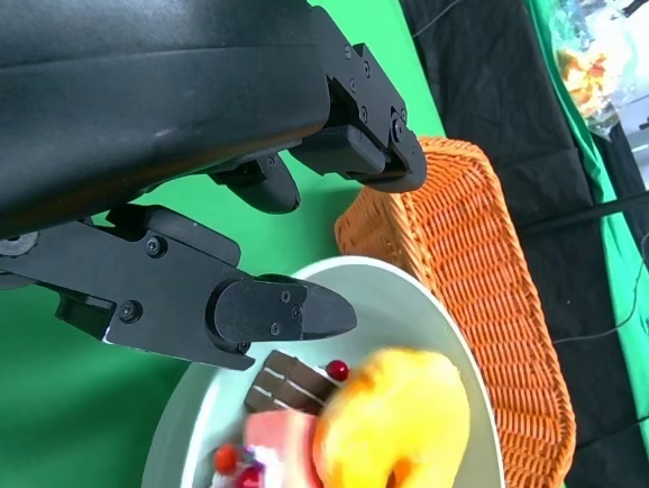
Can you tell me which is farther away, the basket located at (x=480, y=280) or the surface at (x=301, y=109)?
the basket located at (x=480, y=280)
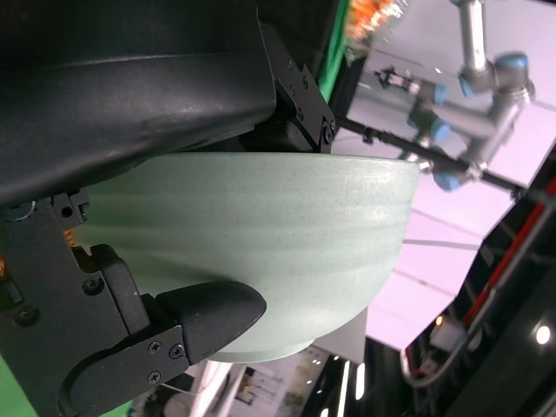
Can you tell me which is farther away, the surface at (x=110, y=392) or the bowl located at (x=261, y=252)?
the bowl located at (x=261, y=252)
